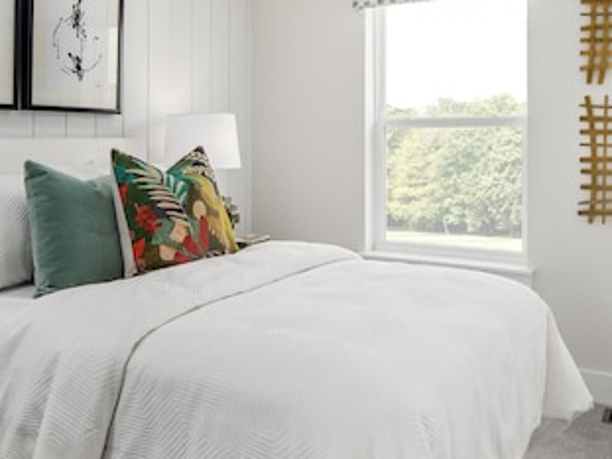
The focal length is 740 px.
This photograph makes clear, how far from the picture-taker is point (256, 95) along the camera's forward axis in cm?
468

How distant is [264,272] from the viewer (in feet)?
7.81

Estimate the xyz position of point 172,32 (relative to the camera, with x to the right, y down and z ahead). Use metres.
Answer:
(-0.73, -1.06, 3.99)

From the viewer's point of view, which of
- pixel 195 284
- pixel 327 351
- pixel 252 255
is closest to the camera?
pixel 327 351

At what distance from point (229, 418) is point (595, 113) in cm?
288

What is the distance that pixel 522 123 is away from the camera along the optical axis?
394 cm

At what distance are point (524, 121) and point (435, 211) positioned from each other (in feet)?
2.23

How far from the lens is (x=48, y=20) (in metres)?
3.15

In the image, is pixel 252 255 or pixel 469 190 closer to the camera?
pixel 252 255

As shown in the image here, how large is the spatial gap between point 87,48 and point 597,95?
2.43 m

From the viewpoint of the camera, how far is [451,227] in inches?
165

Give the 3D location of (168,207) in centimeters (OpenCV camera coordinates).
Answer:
(-47, -7, 247)

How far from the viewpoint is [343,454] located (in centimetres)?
134

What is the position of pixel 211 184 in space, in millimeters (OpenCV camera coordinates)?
(-359, -169, 2783)

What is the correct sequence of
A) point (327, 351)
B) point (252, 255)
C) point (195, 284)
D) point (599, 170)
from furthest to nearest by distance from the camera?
1. point (599, 170)
2. point (252, 255)
3. point (195, 284)
4. point (327, 351)

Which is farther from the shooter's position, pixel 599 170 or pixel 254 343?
pixel 599 170

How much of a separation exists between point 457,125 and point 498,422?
253 centimetres

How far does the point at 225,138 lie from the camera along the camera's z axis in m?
3.77

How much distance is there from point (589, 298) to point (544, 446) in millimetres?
914

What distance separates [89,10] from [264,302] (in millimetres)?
1996

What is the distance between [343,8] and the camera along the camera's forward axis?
4331 mm

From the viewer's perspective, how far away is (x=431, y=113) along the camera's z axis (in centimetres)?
423

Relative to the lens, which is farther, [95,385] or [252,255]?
[252,255]
